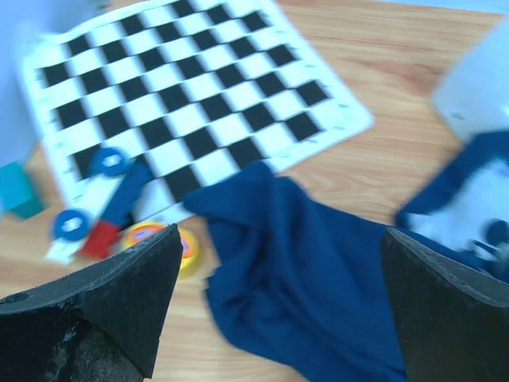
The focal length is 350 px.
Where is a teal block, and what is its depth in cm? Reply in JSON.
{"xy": [16, 189], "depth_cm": 32.1}
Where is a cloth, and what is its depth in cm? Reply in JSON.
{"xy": [298, 270], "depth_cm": 28.2}
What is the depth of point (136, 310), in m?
0.10
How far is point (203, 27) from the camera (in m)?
0.46
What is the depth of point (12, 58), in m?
0.39
